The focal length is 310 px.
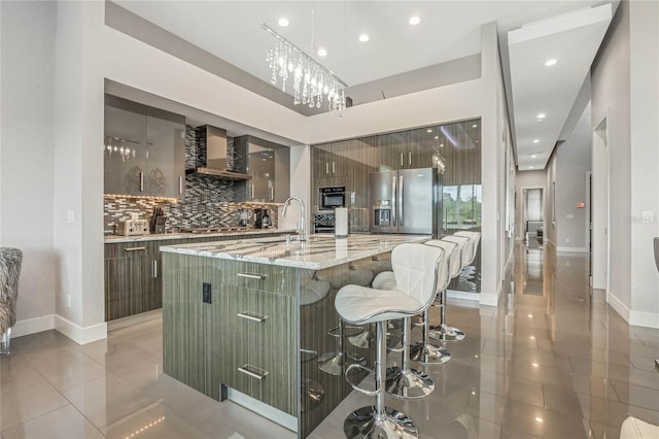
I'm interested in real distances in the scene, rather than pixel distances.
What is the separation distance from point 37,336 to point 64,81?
245 centimetres

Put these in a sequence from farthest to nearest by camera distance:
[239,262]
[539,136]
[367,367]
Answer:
[539,136], [367,367], [239,262]

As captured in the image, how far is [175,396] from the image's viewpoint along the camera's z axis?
6.44ft

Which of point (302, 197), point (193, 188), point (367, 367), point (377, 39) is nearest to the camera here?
point (367, 367)

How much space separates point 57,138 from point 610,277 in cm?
657

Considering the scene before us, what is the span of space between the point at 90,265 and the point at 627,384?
4.25m

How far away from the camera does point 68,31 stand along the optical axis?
2967mm

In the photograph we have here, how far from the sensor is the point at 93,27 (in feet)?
9.30

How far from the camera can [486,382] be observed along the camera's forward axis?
2084 mm

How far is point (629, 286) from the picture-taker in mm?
3311

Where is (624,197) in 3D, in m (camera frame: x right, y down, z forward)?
(3.27, -0.25, 3.45)

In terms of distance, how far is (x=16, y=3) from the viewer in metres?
2.95

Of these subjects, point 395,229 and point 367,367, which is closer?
point 367,367

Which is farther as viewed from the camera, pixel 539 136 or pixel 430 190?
pixel 539 136

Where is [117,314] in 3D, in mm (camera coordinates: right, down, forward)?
(-2159, 972, 3182)

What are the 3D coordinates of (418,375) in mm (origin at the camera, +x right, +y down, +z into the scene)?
(596, 1044, 2088)

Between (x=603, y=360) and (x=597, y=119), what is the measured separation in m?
3.80

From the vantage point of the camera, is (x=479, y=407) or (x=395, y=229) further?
(x=395, y=229)

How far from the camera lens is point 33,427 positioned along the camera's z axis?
1659 mm

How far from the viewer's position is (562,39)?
12.1ft

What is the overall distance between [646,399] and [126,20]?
18.4ft

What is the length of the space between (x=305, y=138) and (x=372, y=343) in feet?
13.9

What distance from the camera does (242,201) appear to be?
529 centimetres
